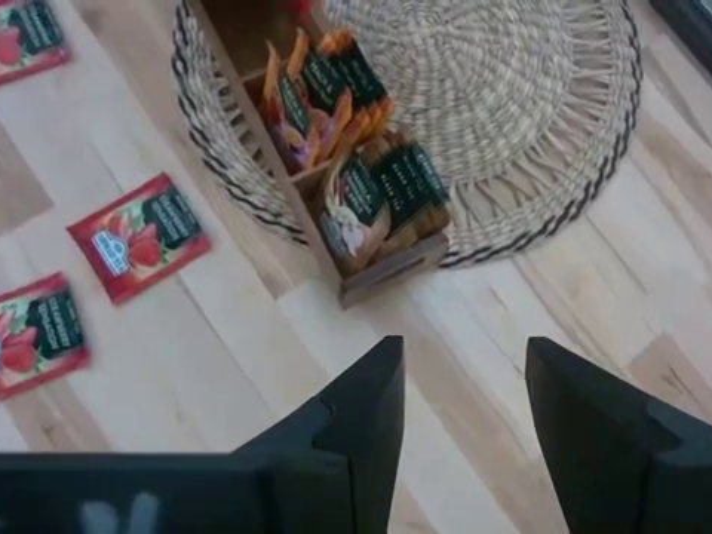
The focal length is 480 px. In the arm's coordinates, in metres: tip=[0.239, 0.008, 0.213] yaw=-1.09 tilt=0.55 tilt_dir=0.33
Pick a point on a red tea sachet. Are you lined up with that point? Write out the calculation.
Red tea sachet: pixel (18, 340)
Spot straight below the gripper: (406, 356)
Gap right in the image ≈ -0.255 m
Gap up in the image ≈ 0.009 m
Image right, in the arm's axes = (cos(yaw), sin(yaw)) = (cos(-1.09), sin(-1.09)) = (0.462, -0.887)
Image up, in the arm's axes = (-sin(yaw), cos(yaw)) = (0.887, 0.462)
Move = gap right · image right + gap up · image up = -0.255 · (0.462, -0.887) + 0.009 · (0.887, 0.462) = (-0.110, 0.230) m
New position = tip + move = (0.239, 0.008) + (-0.110, 0.230) = (0.129, 0.238) m
Length of the move = √((-0.110)² + 0.230²) = 0.255 m
Lined up (within 0.02 m)? 0.255 ≥ 0.02, so no
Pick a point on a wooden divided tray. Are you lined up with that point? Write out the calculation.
Wooden divided tray: pixel (242, 22)
Spot straight below the gripper: (406, 356)
Gap right in the image ≈ -0.119 m
Gap up in the image ≈ 0.232 m
Image right, in the arm's axes = (cos(yaw), sin(yaw)) = (cos(-1.09), sin(-1.09)) = (0.462, -0.887)
Image up, in the arm's axes = (-sin(yaw), cos(yaw)) = (0.887, 0.462)
Move = gap right · image right + gap up · image up = -0.119 · (0.462, -0.887) + 0.232 · (0.887, 0.462) = (0.151, 0.213) m
New position = tip + move = (0.239, 0.008) + (0.151, 0.213) = (0.390, 0.221) m
Length of the move = √(0.151² + 0.213²) = 0.261 m
Lined up (within 0.02 m)? 0.261 ≥ 0.02, so no
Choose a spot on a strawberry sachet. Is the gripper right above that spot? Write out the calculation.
Strawberry sachet: pixel (5, 45)
Spot straight below the gripper: (406, 356)
Gap right in the image ≈ -0.297 m
Gap up in the image ≈ 0.225 m
Image right, in the arm's axes = (cos(yaw), sin(yaw)) = (cos(-1.09), sin(-1.09)) = (0.462, -0.887)
Image up, in the arm's axes = (-sin(yaw), cos(yaw)) = (0.887, 0.462)
Move = gap right · image right + gap up · image up = -0.297 · (0.462, -0.887) + 0.225 · (0.887, 0.462) = (0.062, 0.367) m
New position = tip + move = (0.239, 0.008) + (0.062, 0.367) = (0.301, 0.375) m
Length of the move = √(0.062² + 0.367²) = 0.372 m
Lined up (within 0.02 m)? 0.372 ≥ 0.02, so no
